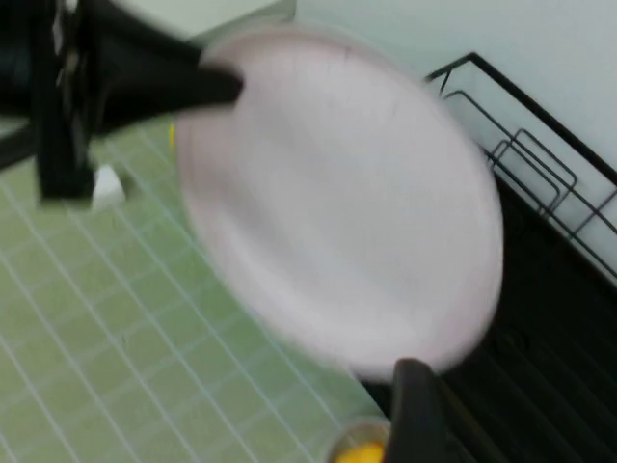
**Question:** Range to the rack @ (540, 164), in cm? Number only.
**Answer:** 62.2

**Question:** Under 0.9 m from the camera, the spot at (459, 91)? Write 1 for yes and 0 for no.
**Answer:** 1

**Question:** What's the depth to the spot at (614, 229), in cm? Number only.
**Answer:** 58.5

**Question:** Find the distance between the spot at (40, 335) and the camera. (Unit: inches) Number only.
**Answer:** 21.3

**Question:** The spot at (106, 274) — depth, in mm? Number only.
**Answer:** 578

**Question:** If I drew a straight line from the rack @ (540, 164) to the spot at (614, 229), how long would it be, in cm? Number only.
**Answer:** 9.8

